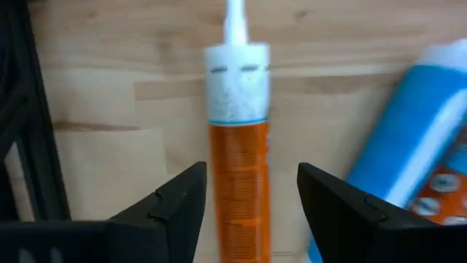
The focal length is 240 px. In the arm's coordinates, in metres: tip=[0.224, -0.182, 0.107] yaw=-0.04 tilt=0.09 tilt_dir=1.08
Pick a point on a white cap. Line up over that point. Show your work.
White cap: at (238, 95)
Spot straight below the gripper: (246, 138)
Error right in the picture ≈ -0.005 m
Error up in the picture ≈ 0.030 m
Picture right, in the arm's axes = (cos(yaw), sin(yaw)) = (cos(-0.04), sin(-0.04)) = (0.999, -0.040)
Picture up, in the arm's axes = (-sin(yaw), cos(yaw)) = (0.040, 0.999)
Move = error right × picture right + error up × picture up = -0.005 × (0.999, -0.040) + 0.030 × (0.040, 0.999) = (-0.004, 0.030) m
Target = tip + move = (0.224, -0.182) + (-0.004, 0.030) = (0.220, -0.152) m
Distance to move = √((-0.004)² + 0.030²) = 0.030 m
Already lined up (within 0.02 m)? 0.030 ≥ 0.02, so no
